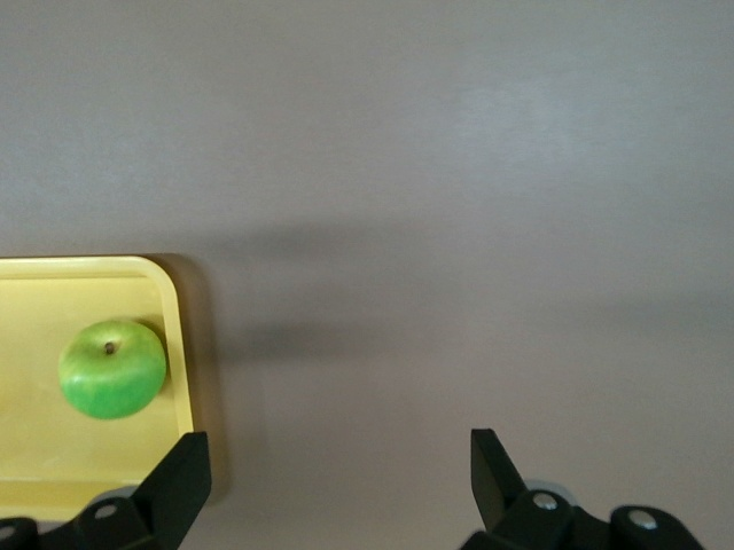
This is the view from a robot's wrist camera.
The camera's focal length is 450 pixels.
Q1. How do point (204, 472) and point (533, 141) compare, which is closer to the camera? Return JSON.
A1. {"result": "point (204, 472)"}

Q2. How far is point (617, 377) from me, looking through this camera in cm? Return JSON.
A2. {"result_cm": 38.6}

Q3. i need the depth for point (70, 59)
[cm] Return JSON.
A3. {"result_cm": 36.6}

